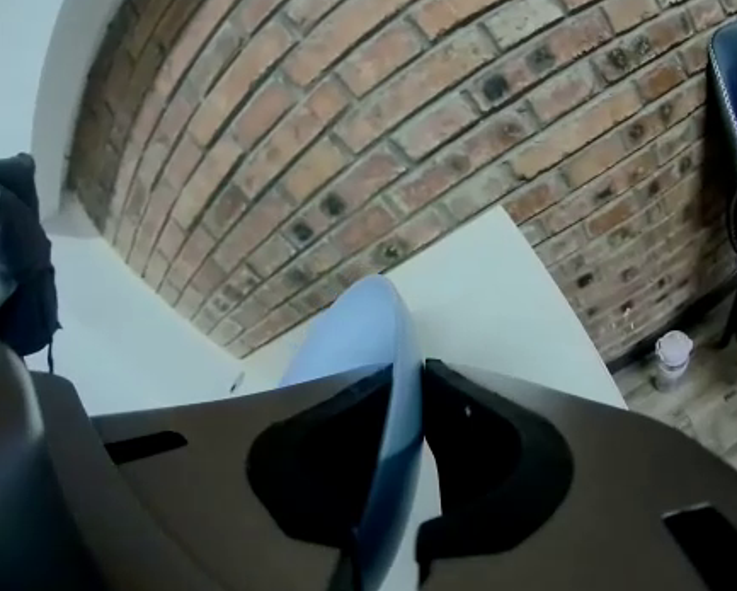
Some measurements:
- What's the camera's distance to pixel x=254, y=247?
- Estimated at 472 mm.
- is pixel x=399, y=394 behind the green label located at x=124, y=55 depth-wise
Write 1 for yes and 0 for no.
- I can't tell, because I don't see any green label.
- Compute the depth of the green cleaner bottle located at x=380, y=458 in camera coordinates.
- I don't see a green cleaner bottle.
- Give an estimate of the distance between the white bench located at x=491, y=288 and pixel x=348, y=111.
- Approximately 296 mm.
